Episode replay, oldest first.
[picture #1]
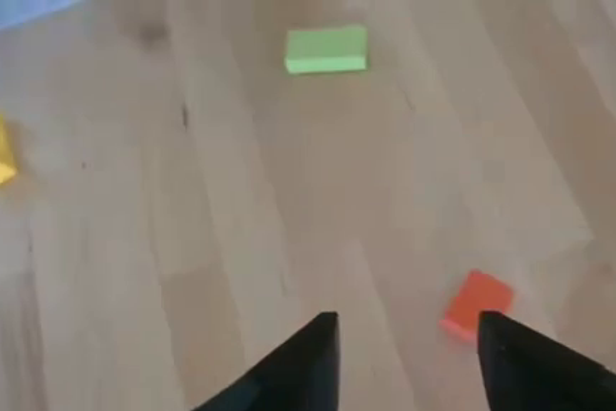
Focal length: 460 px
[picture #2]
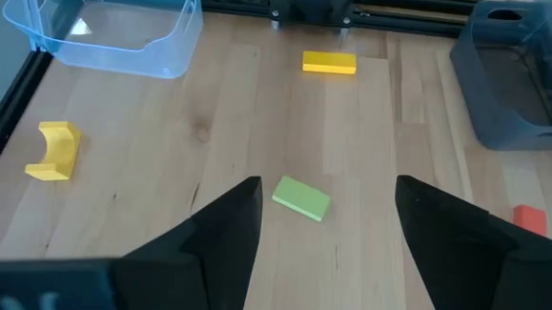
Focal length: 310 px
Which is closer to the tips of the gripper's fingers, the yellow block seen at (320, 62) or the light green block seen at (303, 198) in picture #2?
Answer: The light green block.
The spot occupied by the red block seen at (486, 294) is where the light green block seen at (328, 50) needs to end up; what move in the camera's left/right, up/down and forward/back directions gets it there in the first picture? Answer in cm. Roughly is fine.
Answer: 10 cm to the right / 18 cm down / 6 cm back.
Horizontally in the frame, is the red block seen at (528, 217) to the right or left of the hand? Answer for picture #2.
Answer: Right.
